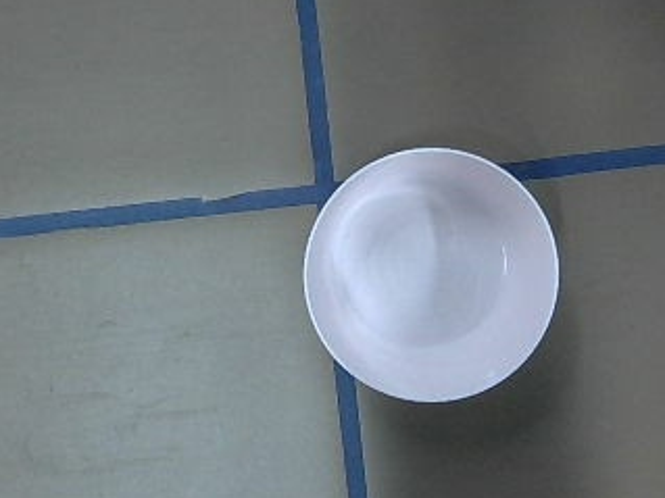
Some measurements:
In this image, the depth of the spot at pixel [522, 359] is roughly 47 centimetres.
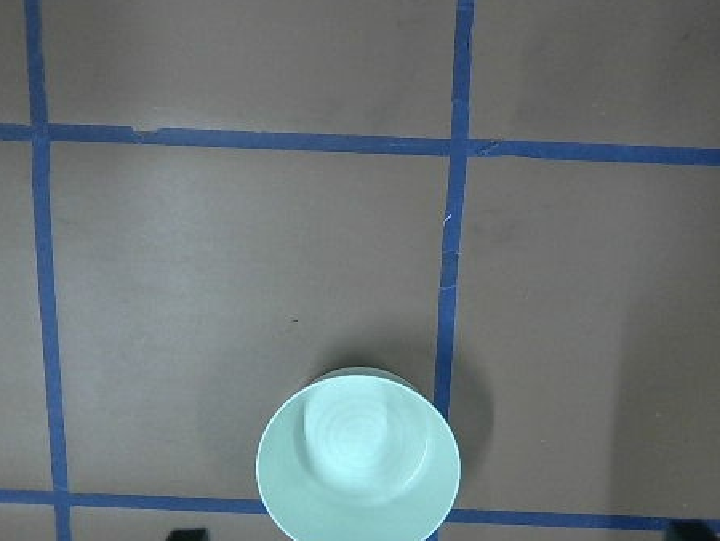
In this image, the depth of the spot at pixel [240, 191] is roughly 44 centimetres.
